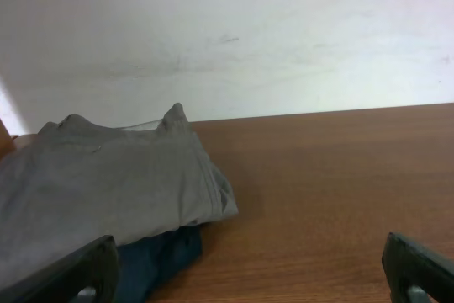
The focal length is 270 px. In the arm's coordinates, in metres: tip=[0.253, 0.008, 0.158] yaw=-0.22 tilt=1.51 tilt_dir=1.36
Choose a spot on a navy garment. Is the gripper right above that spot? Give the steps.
Navy garment: pixel (154, 257)
Spot straight below the gripper: below the image
Gap right in the image: about -0.102 m
Gap up in the image: about 0.107 m
Image right, in the arm's axes = (cos(yaw), sin(yaw)) = (cos(-0.22), sin(-0.22)) = (0.976, -0.218)
Image up, in the arm's axes = (-sin(yaw), cos(yaw)) = (0.218, 0.976)
Move = gap right * image right + gap up * image up = -0.102 * (0.976, -0.218) + 0.107 * (0.218, 0.976) = (-0.076, 0.127) m
New position = tip + move = (0.253, 0.008) + (-0.076, 0.127) = (0.177, 0.135) m
Length of the move = sqrt((-0.076)^2 + 0.127^2) = 0.148 m
Lined up (within 0.02 m)? 0.148 >= 0.02, so no
